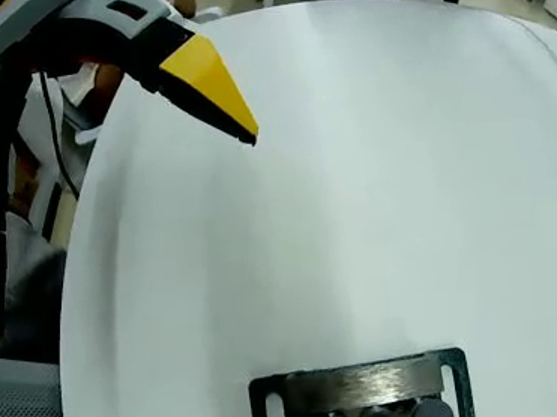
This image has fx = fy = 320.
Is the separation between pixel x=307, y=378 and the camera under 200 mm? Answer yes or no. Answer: yes
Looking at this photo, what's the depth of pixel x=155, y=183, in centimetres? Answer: about 27.6 cm
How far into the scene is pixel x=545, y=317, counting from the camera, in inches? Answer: about 6.2 in
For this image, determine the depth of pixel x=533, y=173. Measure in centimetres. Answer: about 21.9 cm
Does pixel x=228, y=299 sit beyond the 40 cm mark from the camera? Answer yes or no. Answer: no
